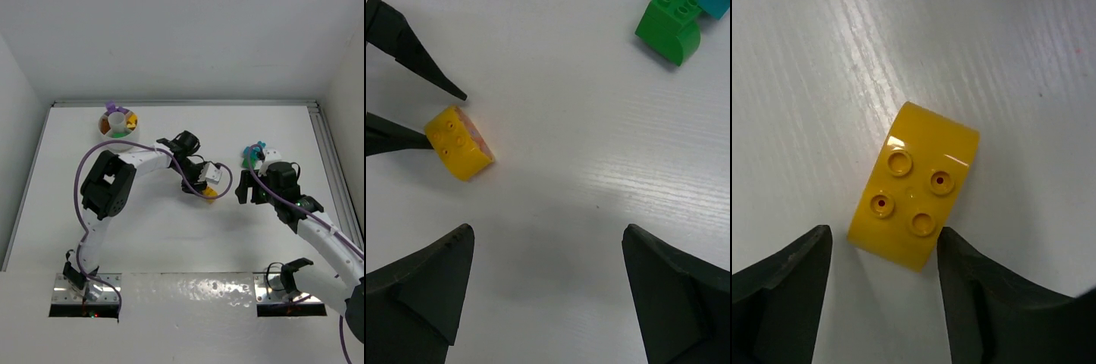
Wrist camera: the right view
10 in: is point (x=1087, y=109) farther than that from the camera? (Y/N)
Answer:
N
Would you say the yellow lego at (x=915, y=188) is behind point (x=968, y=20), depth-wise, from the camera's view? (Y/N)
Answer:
N
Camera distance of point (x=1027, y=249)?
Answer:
162 mm
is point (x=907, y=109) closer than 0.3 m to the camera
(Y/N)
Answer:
Y
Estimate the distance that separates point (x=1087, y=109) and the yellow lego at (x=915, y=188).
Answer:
91 mm
